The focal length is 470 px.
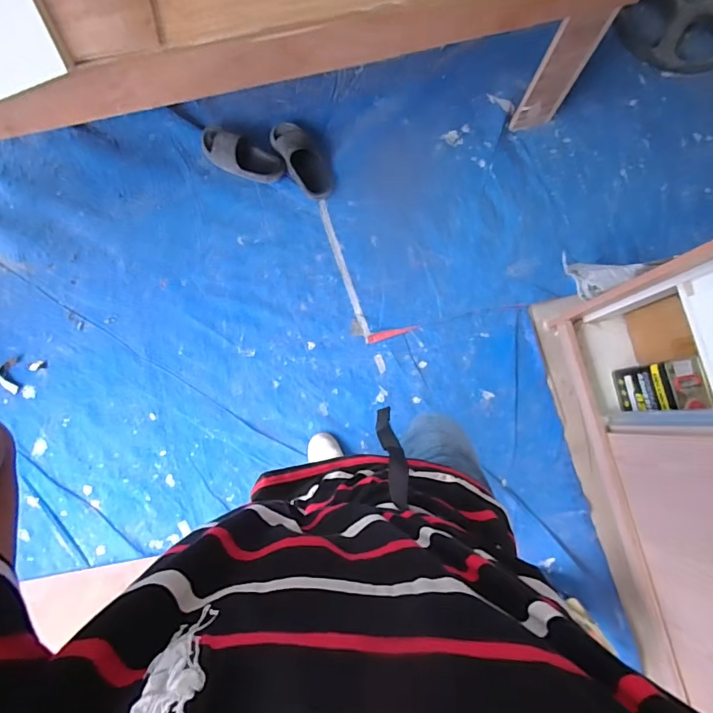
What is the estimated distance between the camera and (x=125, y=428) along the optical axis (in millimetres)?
1448

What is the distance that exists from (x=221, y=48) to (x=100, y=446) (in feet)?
3.768

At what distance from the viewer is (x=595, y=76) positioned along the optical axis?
167.3 centimetres

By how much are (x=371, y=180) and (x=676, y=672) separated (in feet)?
5.613

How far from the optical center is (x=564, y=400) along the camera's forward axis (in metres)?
1.505

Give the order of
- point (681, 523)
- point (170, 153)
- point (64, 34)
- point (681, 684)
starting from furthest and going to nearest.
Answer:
point (170, 153) > point (681, 684) > point (681, 523) > point (64, 34)

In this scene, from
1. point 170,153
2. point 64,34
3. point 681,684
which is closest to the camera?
point 64,34

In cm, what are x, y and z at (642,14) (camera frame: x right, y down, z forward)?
(105.2, -125.7, 171.8)

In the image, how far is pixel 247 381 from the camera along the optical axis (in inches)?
57.94

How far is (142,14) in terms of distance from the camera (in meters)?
0.956

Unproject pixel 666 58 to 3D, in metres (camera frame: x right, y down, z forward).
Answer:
(1.131, -1.090, 1.709)

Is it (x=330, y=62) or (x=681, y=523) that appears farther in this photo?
(x=681, y=523)

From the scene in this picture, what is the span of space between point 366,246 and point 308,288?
0.783 feet

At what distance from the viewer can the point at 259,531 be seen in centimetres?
36.2

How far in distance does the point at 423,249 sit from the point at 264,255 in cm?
52.5

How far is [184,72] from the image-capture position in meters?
1.011

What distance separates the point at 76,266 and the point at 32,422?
518 mm

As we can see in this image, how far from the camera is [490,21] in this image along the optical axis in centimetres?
100.5

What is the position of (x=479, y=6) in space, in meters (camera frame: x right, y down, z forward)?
(0.255, -0.726, 0.972)

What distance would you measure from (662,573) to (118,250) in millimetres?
1893

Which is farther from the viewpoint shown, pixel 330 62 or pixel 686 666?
pixel 686 666

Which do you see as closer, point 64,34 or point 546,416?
point 64,34

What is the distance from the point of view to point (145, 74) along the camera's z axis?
1.002m
